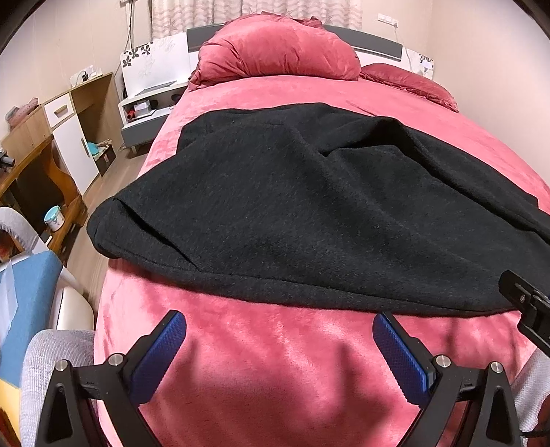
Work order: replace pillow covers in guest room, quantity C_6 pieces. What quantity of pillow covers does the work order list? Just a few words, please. C_6 pieces
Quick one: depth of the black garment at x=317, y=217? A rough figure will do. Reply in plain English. The camera is separated from the black garment at x=317, y=217 by 21cm.
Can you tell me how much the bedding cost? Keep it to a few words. Can't tell from the photo.
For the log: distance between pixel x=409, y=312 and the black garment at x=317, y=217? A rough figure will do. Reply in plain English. In the real scene, pixel x=409, y=312 and the black garment at x=317, y=217 are separated by 12cm, point to point.
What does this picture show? A dark piece of clothing or fabric lies spread across a bed with pink bedding, with black and blue gripper parts visible at the bottom and right edges of the view.
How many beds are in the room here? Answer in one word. One
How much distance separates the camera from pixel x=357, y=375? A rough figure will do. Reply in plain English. From where the picture was taken, pixel x=357, y=375 is about 13cm away.
